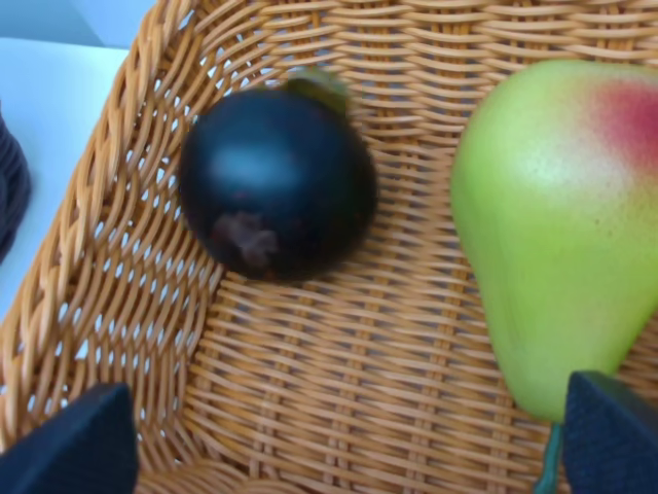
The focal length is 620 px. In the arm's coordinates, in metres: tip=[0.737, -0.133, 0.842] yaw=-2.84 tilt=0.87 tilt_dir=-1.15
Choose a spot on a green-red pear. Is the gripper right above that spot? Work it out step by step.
Green-red pear: at (561, 226)
Where the gripper would land: (370, 468)
Error right in the image: about 0.054 m
Error up in the image: about 0.049 m
Image right, in the arm's axes = (cos(yaw), sin(yaw)) = (cos(-2.84), sin(-2.84)) = (-0.955, -0.297)
Image up, in the arm's axes = (-sin(yaw), cos(yaw)) = (0.297, -0.955)
Move = error right * image right + error up * image up = 0.054 * (-0.955, -0.297) + 0.049 * (0.297, -0.955) = (-0.037, -0.063) m
Target = tip + move = (0.737, -0.133) + (-0.037, -0.063) = (0.700, -0.196) m
Distance to move = sqrt((-0.037)^2 + (-0.063)^2) = 0.073 m
Lined up (within 0.02 m)? 0.073 >= 0.02, so no
